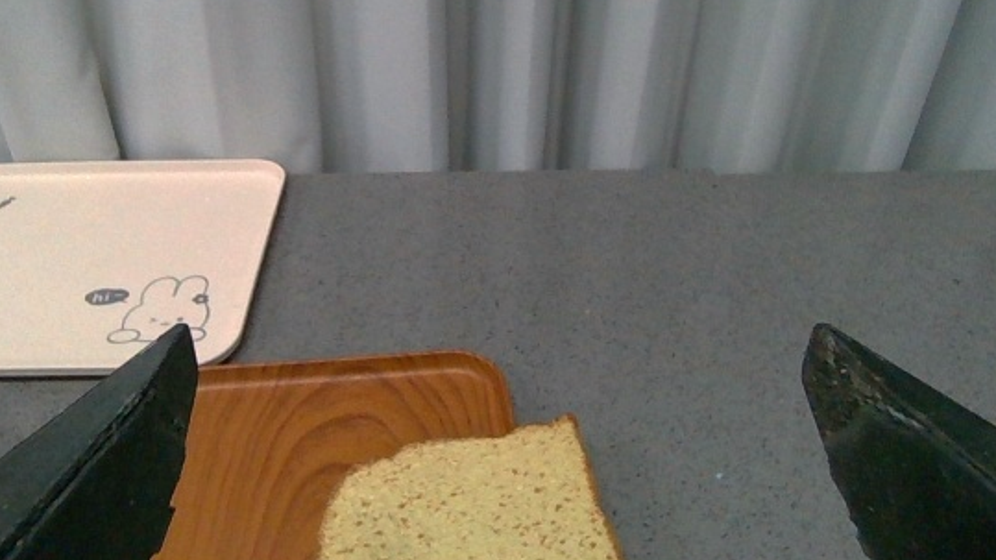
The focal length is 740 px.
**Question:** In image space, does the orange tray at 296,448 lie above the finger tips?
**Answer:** No.

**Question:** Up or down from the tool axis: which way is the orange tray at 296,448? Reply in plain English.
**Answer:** In gripper coordinates, pointing straight at the orange tray at 296,448 requires the gripper to move down.

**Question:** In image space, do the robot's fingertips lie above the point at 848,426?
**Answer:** Yes.

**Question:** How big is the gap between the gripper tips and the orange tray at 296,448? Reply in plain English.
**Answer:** Distance from the claw tips to the orange tray at 296,448 is estimated at 363 mm.

